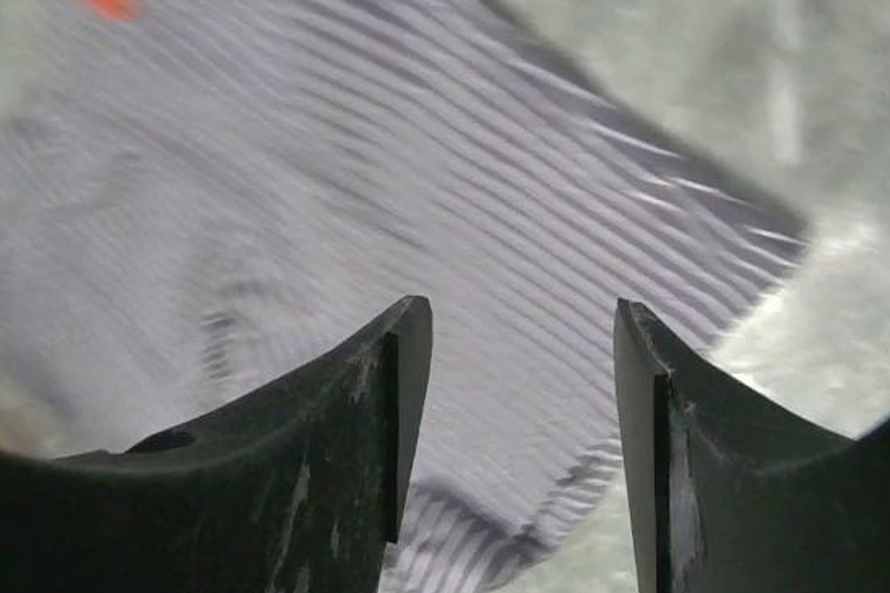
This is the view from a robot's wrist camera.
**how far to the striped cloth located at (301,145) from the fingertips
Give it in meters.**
0.12 m

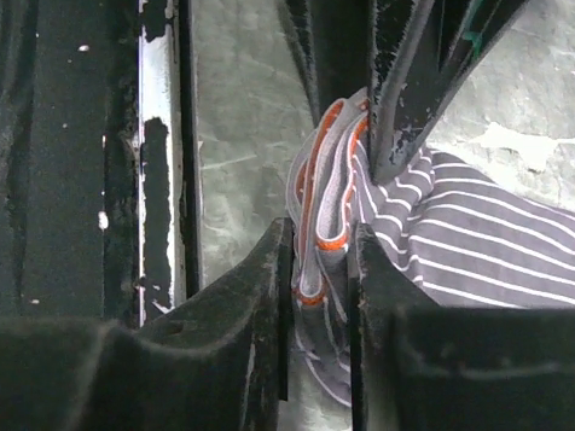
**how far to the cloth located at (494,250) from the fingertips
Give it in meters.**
0.06 m

